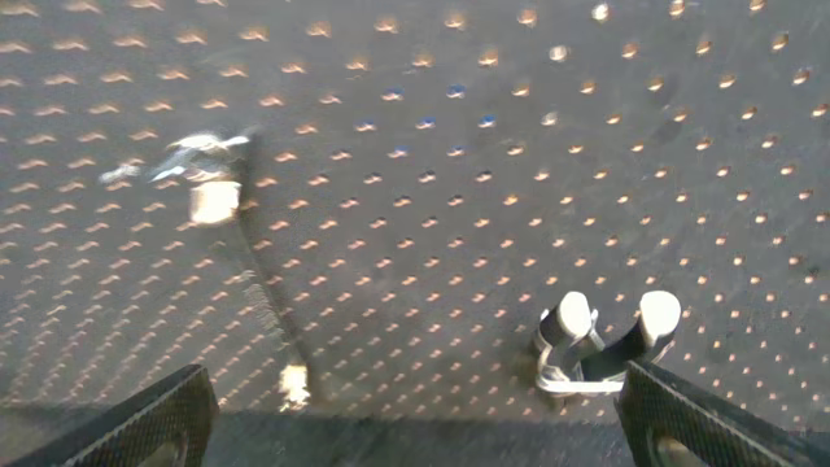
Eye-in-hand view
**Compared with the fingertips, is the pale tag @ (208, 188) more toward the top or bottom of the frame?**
top

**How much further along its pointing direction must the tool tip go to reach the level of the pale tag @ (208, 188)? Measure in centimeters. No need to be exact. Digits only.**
9

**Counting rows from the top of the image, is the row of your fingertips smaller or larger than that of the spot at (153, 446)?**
smaller

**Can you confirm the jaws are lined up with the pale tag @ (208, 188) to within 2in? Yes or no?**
no

